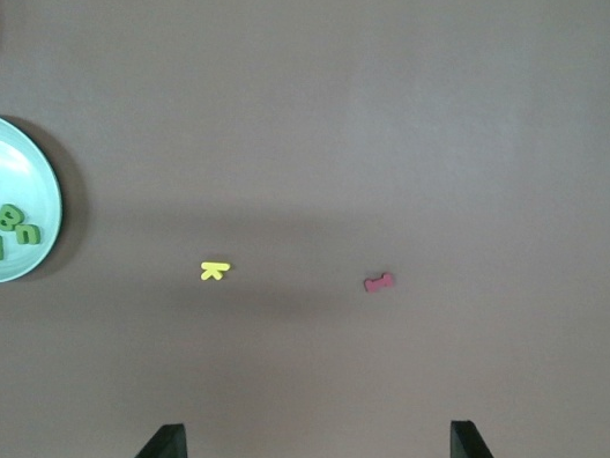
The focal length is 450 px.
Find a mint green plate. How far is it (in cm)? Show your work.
Location: (16, 176)
Opposite edges: (19, 130), (19, 276)
Span in pixels = 276 − 130 = 146 px
Real span ≈ 16.8 cm
Depth = focal length × real span / span in pixels = 450 × 16.8 / 146 = 51.8 cm
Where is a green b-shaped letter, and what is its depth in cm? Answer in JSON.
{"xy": [12, 216], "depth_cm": 52.8}
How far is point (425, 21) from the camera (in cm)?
48.7
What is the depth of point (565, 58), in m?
0.492
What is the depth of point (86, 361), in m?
0.571
